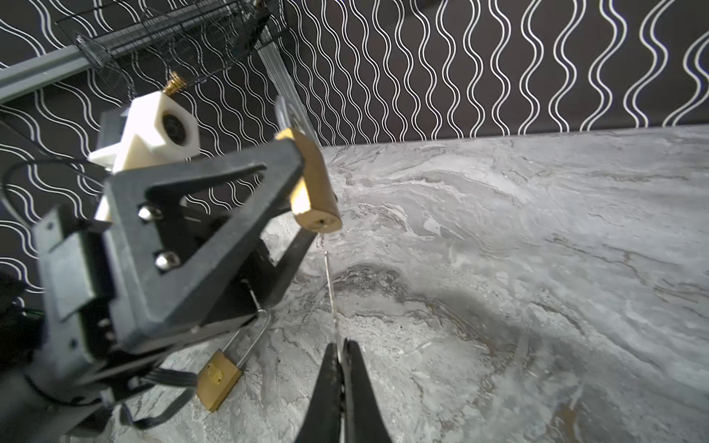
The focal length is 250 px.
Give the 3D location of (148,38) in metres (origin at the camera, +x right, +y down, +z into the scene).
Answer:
(-0.380, -0.325, 0.486)

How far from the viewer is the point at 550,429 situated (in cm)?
17.3

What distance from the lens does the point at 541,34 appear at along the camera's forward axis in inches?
14.26

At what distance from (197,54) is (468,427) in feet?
2.506

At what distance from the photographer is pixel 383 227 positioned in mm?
389

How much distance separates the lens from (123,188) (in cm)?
9.9

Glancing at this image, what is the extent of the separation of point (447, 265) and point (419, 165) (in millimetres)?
229

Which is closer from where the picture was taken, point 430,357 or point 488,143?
point 430,357

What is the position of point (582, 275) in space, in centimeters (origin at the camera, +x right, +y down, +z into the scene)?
(22.6, 5.3, 23.2)

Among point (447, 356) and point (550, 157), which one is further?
point (550, 157)

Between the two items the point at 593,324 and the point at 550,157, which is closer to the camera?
the point at 593,324

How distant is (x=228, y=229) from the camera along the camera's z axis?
0.096 m

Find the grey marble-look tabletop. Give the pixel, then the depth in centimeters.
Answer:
(499, 229), 30.3 centimeters

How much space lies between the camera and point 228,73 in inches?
24.75

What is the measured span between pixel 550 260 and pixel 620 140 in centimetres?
21.8

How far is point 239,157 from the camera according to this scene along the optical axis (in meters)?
0.106

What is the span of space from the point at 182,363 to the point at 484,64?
65.2 cm

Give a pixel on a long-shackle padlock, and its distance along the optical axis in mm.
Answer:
[217, 380], 293 mm

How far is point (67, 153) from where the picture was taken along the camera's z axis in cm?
44.8
